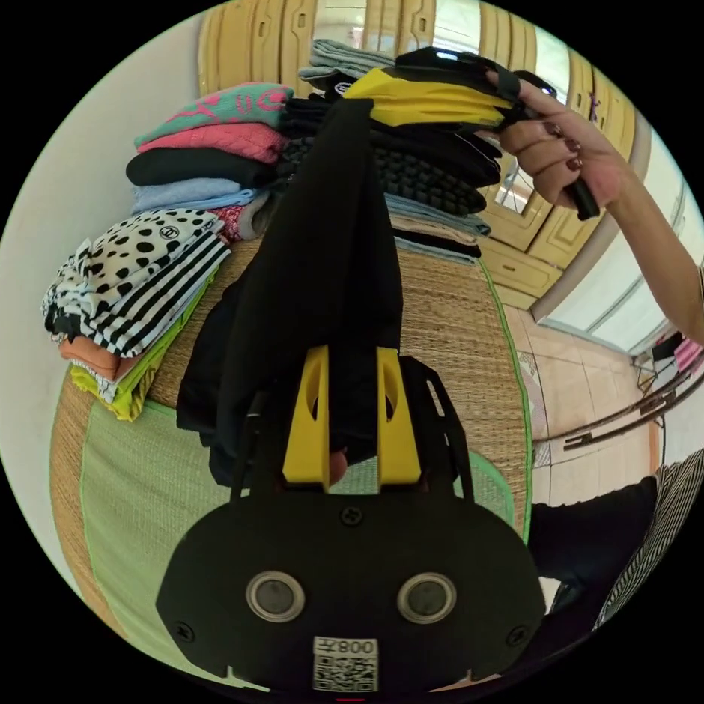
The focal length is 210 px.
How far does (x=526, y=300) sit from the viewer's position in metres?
1.06

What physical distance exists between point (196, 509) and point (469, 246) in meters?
0.63

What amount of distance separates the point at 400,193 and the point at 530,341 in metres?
1.26

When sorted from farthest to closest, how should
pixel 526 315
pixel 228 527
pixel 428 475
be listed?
pixel 526 315 > pixel 428 475 > pixel 228 527

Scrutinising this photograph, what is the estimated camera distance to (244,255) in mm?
386

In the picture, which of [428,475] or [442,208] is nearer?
[428,475]

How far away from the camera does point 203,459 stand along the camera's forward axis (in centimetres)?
20.6

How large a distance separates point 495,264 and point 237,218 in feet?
3.75

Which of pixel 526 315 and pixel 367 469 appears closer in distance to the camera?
pixel 367 469

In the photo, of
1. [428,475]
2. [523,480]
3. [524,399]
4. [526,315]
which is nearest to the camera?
[428,475]

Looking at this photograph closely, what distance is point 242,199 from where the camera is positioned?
36.1 centimetres

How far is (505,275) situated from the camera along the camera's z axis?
951 mm

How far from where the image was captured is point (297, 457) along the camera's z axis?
66 millimetres

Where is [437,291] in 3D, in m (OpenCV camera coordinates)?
(0.151, -0.107, 0.348)

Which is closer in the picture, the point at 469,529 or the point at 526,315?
the point at 469,529

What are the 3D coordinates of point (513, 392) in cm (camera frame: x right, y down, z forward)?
(24.2, 5.8, 25.9)

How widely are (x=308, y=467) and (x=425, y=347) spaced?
26.2 cm

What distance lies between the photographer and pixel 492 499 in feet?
0.61

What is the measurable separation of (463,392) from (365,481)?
0.555 ft

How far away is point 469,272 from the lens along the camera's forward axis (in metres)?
0.38

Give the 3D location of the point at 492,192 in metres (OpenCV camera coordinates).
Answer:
(0.570, -0.652, 0.600)

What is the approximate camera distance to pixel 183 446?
0.688 ft

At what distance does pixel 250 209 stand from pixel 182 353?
0.33 metres
